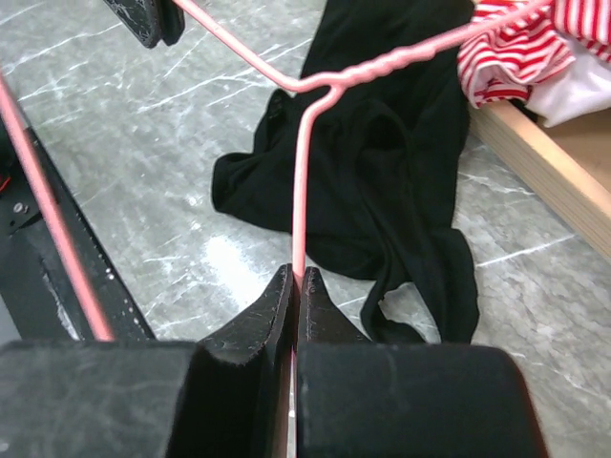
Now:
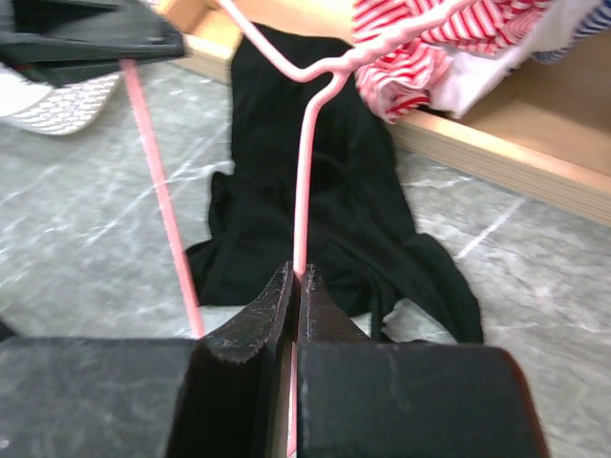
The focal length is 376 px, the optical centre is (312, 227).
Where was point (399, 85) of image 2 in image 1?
[502, 71]
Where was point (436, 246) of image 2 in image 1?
[463, 246]
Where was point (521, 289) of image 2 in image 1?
[526, 319]
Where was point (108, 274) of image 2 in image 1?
[149, 148]
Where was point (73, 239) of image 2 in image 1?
[126, 101]
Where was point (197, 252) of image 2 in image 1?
[235, 161]
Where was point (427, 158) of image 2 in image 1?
[495, 155]
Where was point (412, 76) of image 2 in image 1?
[521, 65]
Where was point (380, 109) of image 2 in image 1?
[470, 88]
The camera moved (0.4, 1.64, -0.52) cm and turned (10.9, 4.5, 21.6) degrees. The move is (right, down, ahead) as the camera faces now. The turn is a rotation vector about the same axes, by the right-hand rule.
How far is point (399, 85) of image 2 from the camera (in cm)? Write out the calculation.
In image 1: (502, 71)
Lens distortion: small
Without the rotation = (502, 71) rotated by (-10.9, -4.5, -21.6) degrees = (405, 104)
Shift in y = 104 − 85 = 19 px
Pixels from centre = 104 − 227 = -123 px
Depth = (focal length × move down − pixels from centre × move ahead) ÷ shift = (376 × 1.64 − (-123) × (-0.52)) ÷ 19 = (616.64 − 63.96) ÷ 19 = 552.68 ÷ 19 = 29.1 cm
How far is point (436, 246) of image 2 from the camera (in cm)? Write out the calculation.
In image 1: (463, 246)
Lens distortion: small
Without the rotation = (463, 246) rotated by (-10.9, -4.5, -21.6) degrees = (442, 265)
Shift in y = 265 − 246 = 19 px
Pixels from centre = 265 − 227 = 38 px
Depth = (focal length × move down − pixels from centre × move ahead) ÷ shift = (376 × 1.64 − 38 × (-0.52)) ÷ 19 = (616.64 − (-19.76)) ÷ 19 = 636.4 ÷ 19 = 33.5 cm
